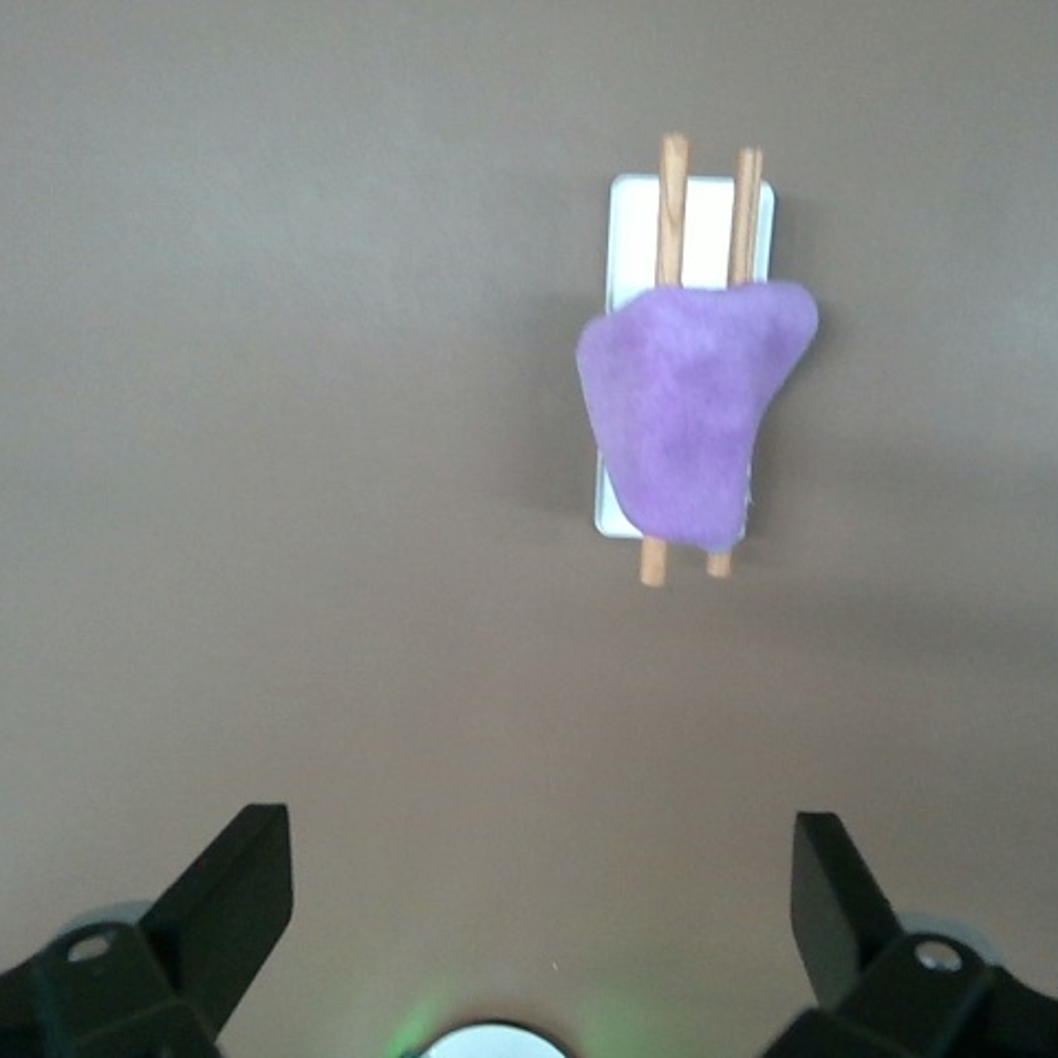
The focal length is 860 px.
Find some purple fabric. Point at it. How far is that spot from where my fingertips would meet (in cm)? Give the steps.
Where the fingertips would meet: at (544, 861), depth ~ 16.4 cm
Purple fabric: at (686, 369), depth ~ 45.4 cm
Forward = object depth - fingertip depth = 45.4 - 16.4 = 29.0 cm
Right of the fingertips ~ 5.8 cm
Down from the fingertips ~ -15.2 cm
Total distance = sqrt(forward**2 + right**2 + down**2) = sqrt(29.0**2 + 5.8**2 + (-15.2)**2) = 33.3 cm
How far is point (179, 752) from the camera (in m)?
0.672
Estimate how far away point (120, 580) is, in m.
0.641
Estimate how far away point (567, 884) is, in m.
0.681
